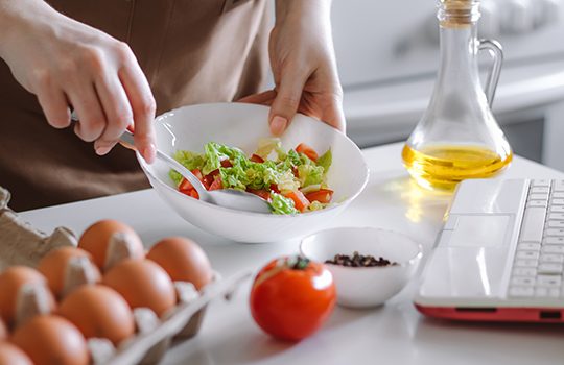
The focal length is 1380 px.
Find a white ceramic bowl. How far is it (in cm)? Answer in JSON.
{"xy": [247, 139], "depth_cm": 129.1}
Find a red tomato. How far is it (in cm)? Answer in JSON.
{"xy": [292, 297], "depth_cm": 95.0}
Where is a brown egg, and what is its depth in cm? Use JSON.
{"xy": [98, 313], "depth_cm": 86.0}
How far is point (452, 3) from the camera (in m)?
1.237
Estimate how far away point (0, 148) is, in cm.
138.7
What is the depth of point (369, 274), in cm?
99.9
